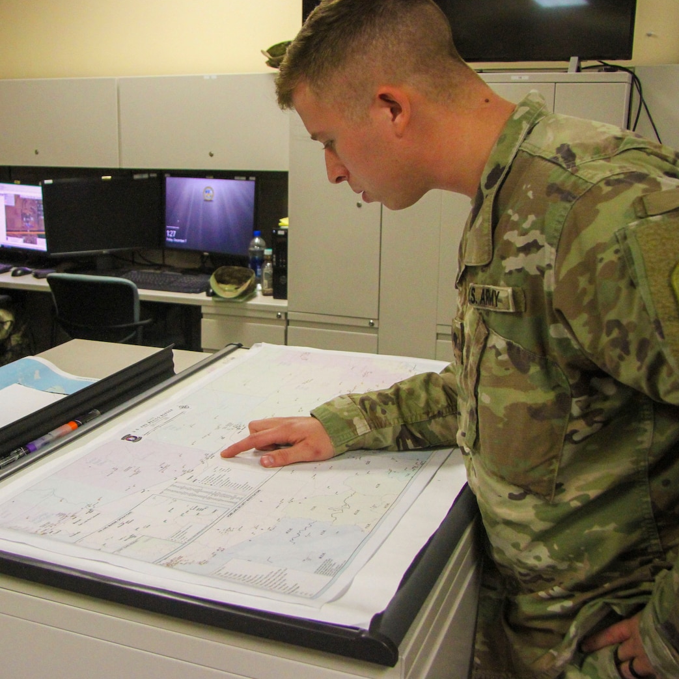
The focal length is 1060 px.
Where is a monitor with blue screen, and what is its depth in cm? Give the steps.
Pixel: (209, 214)
Edge pixels: (165, 209), (252, 219)
Size in pixels = √((252 - 165)² + (219 - 209)²) = 88 px
Physical size ≈ 39.7 cm
Distance from the camera = focal length · physical size / size in pixels = 1060 · 39.7 / 88 = 478.2 cm
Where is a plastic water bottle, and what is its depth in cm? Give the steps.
Pixel: (256, 254)
Edge pixels: (256, 230), (256, 282)
Size in pixels = 282 - 230 = 52 px
Physical size ≈ 23.3 cm
Distance from the camera = focal length · physical size / size in pixels = 1060 · 23.3 / 52 = 475.0 cm
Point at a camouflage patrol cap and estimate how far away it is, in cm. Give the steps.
Pixel: (233, 282)
Edge pixels: (210, 282), (254, 282)
Size in pixels = 254 - 210 = 44 px
Physical size ≈ 18.8 cm
Distance from the camera = focal length · physical size / size in pixels = 1060 · 18.8 / 44 = 452.9 cm
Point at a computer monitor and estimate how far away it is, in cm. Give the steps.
Pixel: (103, 213)
Edge pixels: (45, 220), (162, 209)
Size in pixels = √((162 - 45)² + (220 - 209)²) = 118 px
Physical size ≈ 53.6 cm
Distance from the camera = focal length · physical size / size in pixels = 1060 · 53.6 / 118 = 481.5 cm
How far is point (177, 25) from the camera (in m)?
5.025
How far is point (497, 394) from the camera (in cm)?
236.4
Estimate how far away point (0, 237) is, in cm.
508.0
